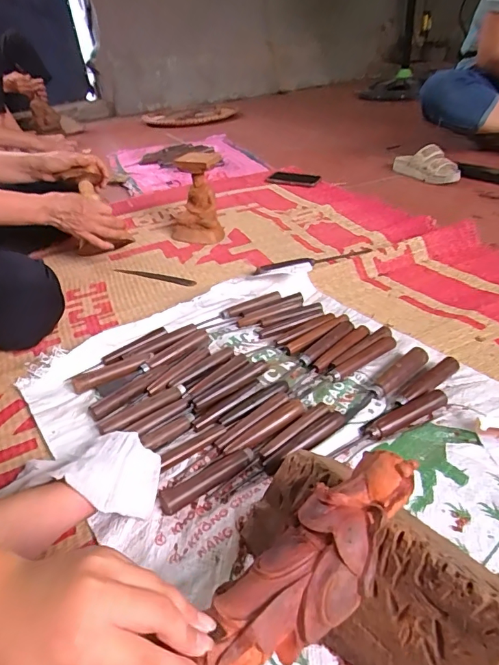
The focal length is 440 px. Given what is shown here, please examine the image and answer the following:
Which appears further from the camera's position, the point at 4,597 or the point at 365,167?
the point at 365,167

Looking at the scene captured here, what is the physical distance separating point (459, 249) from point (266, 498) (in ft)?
2.24

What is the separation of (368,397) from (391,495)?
0.753ft

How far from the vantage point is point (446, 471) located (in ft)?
1.45

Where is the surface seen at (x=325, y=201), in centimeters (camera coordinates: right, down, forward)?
(19.4, -33.5, 113.4)

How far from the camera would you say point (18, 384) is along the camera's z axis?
622 mm

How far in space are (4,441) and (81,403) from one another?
0.322 ft

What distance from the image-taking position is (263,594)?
0.29 meters

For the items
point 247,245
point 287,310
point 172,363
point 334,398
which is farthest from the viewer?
point 247,245

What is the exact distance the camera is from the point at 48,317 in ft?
2.34

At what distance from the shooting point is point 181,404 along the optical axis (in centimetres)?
55.2

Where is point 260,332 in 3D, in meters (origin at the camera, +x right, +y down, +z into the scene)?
(0.017, 0.000, 0.680)

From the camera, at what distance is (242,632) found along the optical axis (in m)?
0.27

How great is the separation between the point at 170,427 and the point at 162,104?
251.3 cm

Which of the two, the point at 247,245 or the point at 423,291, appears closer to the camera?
the point at 423,291

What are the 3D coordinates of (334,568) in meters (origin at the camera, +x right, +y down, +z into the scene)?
(0.056, 0.154, 0.289)

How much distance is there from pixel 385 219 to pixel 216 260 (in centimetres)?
39.7

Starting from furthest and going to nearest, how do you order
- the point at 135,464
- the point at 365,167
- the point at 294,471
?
the point at 365,167 → the point at 135,464 → the point at 294,471

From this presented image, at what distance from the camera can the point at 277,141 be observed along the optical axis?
1.75 metres

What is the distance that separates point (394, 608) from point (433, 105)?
1318 millimetres

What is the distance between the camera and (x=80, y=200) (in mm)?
832

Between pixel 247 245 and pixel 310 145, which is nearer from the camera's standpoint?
pixel 247 245

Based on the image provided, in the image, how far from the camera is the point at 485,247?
85.0cm
